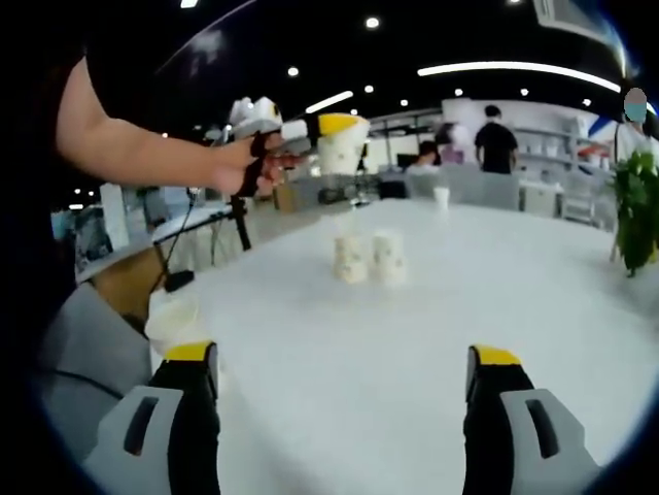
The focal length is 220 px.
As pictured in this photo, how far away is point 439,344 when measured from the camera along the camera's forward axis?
228 millimetres

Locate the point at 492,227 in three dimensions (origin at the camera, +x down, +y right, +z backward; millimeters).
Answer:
(-78, 498, -582)

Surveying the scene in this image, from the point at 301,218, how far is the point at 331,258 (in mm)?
4400

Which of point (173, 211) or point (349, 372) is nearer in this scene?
point (349, 372)

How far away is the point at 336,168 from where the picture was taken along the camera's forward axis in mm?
279

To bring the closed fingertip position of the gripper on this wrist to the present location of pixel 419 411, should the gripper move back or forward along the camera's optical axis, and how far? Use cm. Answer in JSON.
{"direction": "forward", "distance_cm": 2.5}

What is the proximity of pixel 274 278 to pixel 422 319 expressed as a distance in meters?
0.311

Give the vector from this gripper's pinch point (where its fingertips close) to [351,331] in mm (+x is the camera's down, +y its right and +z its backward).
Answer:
(53, 5, -152)

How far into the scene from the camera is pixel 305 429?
0.493 feet

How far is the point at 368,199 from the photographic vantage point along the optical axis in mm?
5184

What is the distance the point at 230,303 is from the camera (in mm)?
375

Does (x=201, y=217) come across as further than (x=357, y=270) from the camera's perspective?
Yes

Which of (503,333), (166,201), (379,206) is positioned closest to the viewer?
(503,333)

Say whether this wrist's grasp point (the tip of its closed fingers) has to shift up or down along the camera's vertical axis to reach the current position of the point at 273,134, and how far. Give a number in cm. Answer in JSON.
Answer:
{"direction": "up", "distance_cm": 21.1}

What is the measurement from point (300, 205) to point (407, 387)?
17.857ft

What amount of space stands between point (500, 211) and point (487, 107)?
1853 mm

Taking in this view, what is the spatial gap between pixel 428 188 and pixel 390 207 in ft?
0.897

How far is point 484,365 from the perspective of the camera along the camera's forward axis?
0.072 metres

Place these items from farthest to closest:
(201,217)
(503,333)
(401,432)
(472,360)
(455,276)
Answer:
1. (201,217)
2. (455,276)
3. (503,333)
4. (401,432)
5. (472,360)

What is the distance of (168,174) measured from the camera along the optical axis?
0.709 feet

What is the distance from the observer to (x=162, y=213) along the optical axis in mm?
4602

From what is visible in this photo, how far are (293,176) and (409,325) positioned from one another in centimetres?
583.0

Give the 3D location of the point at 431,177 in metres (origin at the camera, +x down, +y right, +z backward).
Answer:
(-0.389, 0.489, -1.039)

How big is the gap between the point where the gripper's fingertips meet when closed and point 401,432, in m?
0.113

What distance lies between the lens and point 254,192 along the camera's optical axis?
0.311 m

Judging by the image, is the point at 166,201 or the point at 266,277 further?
the point at 166,201

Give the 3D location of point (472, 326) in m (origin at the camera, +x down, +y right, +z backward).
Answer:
(0.101, 0.177, -0.241)
